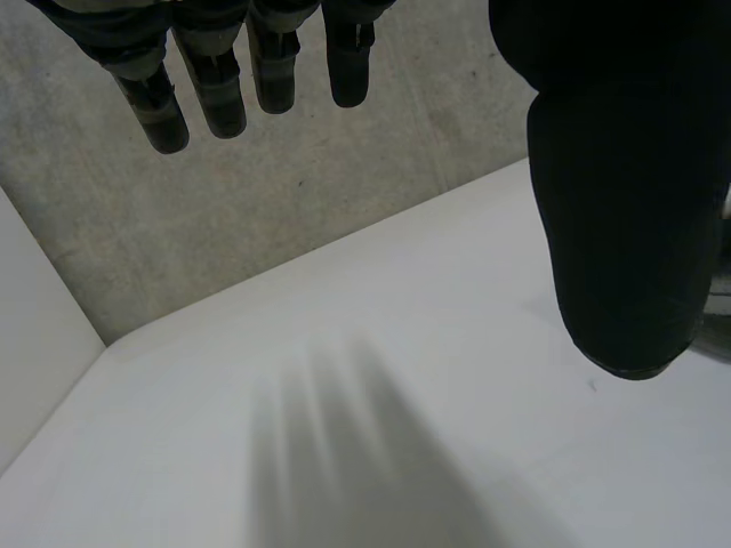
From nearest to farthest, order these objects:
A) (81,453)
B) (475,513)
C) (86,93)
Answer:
(475,513) → (81,453) → (86,93)

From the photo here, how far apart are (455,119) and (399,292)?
40.2 cm

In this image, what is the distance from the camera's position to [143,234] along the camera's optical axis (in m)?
0.64

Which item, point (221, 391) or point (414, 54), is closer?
point (221, 391)

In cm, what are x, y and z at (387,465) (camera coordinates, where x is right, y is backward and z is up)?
(1.0, -21.2, -8.9)

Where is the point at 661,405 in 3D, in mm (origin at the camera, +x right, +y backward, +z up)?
(121, -182, -53)

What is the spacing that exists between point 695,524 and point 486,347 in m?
0.14

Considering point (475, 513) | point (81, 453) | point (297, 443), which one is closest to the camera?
point (475, 513)

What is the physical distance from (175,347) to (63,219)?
27.4cm

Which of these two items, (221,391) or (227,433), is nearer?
(227,433)

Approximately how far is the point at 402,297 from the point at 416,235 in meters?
0.18

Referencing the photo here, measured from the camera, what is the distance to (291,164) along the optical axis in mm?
656

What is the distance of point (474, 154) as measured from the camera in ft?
2.34

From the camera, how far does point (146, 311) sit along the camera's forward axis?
2.174ft

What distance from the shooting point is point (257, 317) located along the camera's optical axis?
1.616ft

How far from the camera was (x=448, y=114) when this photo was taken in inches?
27.08

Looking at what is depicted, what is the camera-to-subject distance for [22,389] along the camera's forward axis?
1.473 feet

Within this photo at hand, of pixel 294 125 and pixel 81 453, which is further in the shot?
pixel 294 125

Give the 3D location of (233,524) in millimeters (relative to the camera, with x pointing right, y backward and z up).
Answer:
(-64, -214, -119)

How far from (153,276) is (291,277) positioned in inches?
8.76

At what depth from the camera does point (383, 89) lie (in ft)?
2.15

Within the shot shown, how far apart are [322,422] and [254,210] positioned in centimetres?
45.9

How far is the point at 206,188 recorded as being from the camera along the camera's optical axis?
63.8 cm
